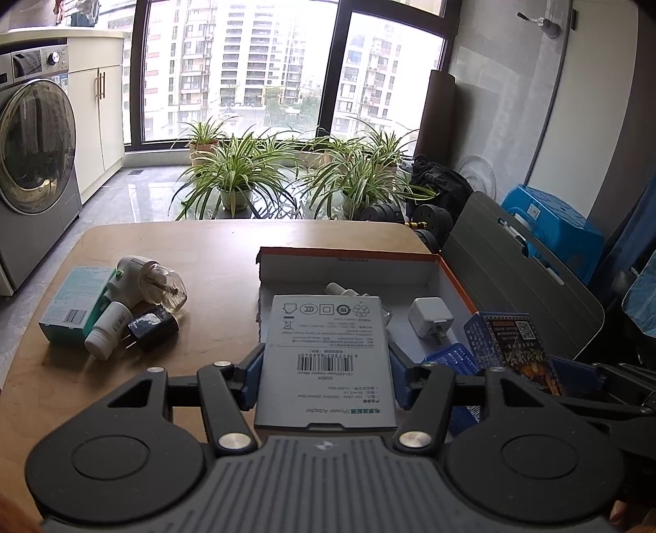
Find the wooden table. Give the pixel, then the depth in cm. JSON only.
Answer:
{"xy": [213, 254], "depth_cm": 39.2}

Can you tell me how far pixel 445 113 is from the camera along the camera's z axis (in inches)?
57.44

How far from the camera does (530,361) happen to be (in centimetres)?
15.7

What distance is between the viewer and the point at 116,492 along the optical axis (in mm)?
37

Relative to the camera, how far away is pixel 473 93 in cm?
134.4

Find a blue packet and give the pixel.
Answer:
[453,359]

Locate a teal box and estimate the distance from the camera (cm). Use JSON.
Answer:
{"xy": [76, 303], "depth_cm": 24.2}

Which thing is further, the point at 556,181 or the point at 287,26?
the point at 287,26

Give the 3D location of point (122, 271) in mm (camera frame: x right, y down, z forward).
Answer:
(-217, -10, 273)

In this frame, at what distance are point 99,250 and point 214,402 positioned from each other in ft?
1.392

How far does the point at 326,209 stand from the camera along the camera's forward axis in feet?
4.146

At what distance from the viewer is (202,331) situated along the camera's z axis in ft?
0.955

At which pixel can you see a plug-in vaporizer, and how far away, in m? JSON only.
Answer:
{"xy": [150, 282], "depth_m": 0.280}

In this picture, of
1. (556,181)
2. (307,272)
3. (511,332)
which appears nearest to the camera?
(511,332)

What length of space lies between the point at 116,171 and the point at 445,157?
1.974 m

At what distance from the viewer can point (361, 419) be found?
0.109 m

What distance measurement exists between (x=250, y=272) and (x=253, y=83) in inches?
64.23

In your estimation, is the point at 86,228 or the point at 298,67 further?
the point at 298,67

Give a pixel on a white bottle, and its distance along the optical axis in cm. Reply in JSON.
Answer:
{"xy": [109, 335], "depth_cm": 23.3}

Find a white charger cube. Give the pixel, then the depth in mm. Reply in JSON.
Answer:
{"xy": [431, 317], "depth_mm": 314}

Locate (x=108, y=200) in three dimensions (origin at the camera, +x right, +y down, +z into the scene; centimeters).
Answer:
(-108.6, -40.0, 120.8)

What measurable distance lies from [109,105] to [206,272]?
5.255ft

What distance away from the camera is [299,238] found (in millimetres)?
450
